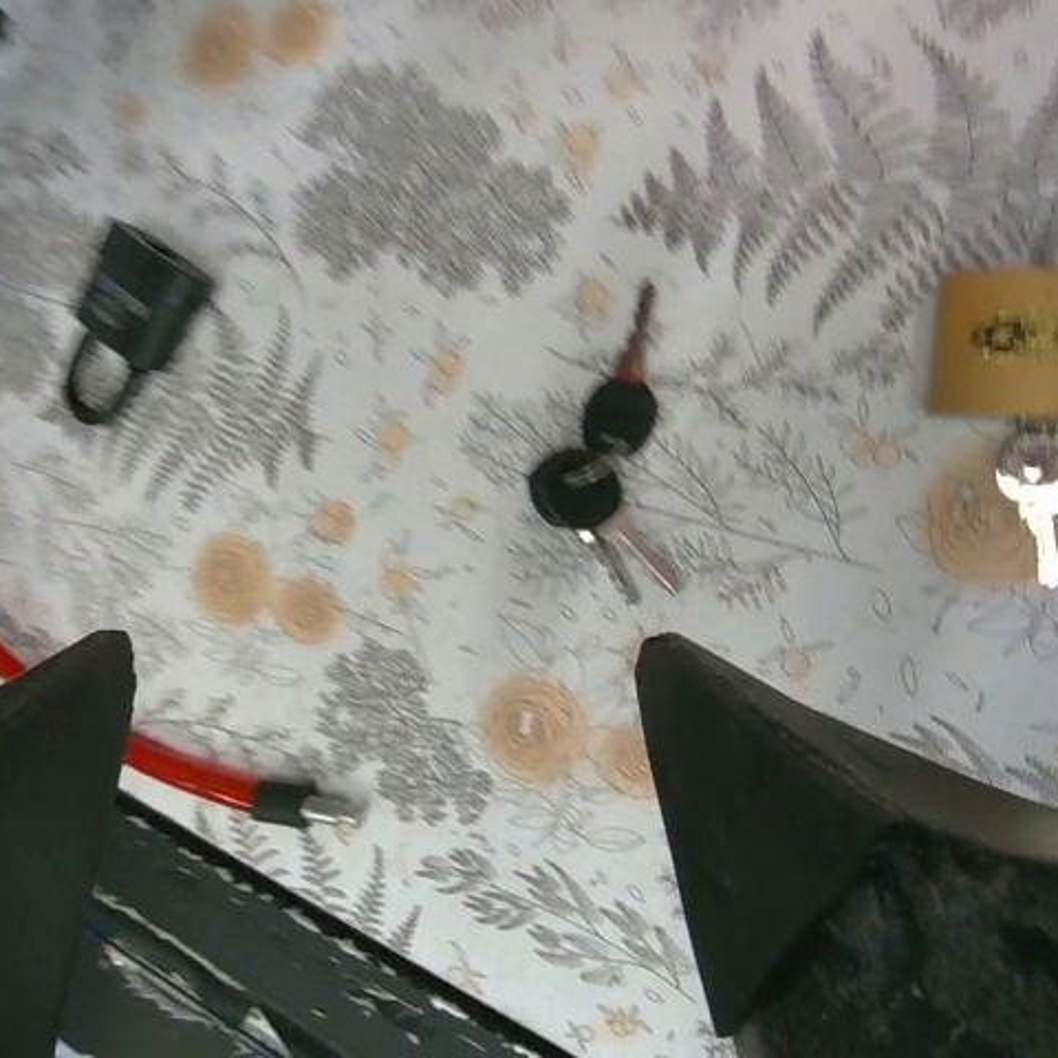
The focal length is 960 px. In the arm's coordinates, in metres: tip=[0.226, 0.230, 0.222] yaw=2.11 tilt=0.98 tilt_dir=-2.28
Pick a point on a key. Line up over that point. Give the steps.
Key: pixel (578, 508)
Where the gripper would land: (645, 608)
Offset right in the picture ≈ -0.021 m
Offset up in the picture ≈ 0.036 m
Picture right, in the arm's axes = (cos(yaw), sin(yaw)) = (cos(2.11), sin(2.11)) = (-0.513, 0.858)
Picture up, in the arm's axes = (-sin(yaw), cos(yaw)) = (-0.858, -0.513)
Move = offset right * picture right + offset up * picture up = -0.021 * (-0.513, 0.858) + 0.036 * (-0.858, -0.513) = (-0.020, -0.036) m
Target = tip + move = (0.226, 0.230) + (-0.020, -0.036) = (0.206, 0.194) m
Length of the move = sqrt((-0.020)^2 + (-0.036)^2) = 0.041 m
Already lined up (within 0.02 m)? 0.041 >= 0.02, so no
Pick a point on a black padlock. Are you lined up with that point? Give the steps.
Black padlock: pixel (144, 296)
Where the gripper would land: (645, 608)
Offset right in the picture ≈ -0.204 m
Offset up in the picture ≈ 0.132 m
Picture right, in the arm's axes = (cos(yaw), sin(yaw)) = (cos(2.11), sin(2.11)) = (-0.513, 0.858)
Picture up, in the arm's axes = (-sin(yaw), cos(yaw)) = (-0.858, -0.513)
Move = offset right * picture right + offset up * picture up = -0.204 * (-0.513, 0.858) + 0.132 * (-0.858, -0.513) = (-0.009, -0.243) m
Target = tip + move = (0.226, 0.230) + (-0.009, -0.243) = (0.217, -0.013) m
Length of the move = sqrt((-0.009)^2 + (-0.243)^2) = 0.243 m
Lined up (within 0.02 m)? 0.243 >= 0.02, so no
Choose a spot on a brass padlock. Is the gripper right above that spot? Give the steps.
Brass padlock: pixel (1045, 336)
Where the gripper would land: (645, 608)
Offset right in the picture ≈ 0.122 m
Offset up in the picture ≈ 0.083 m
Picture right, in the arm's axes = (cos(yaw), sin(yaw)) = (cos(2.11), sin(2.11)) = (-0.513, 0.858)
Picture up, in the arm's axes = (-sin(yaw), cos(yaw)) = (-0.858, -0.513)
Move = offset right * picture right + offset up * picture up = 0.122 * (-0.513, 0.858) + 0.083 * (-0.858, -0.513) = (-0.134, 0.062) m
Target = tip + move = (0.226, 0.230) + (-0.134, 0.062) = (0.092, 0.292) m
Length of the move = sqrt((-0.134)^2 + 0.062^2) = 0.148 m
Lined up (within 0.02 m)? 0.148 >= 0.02, so no
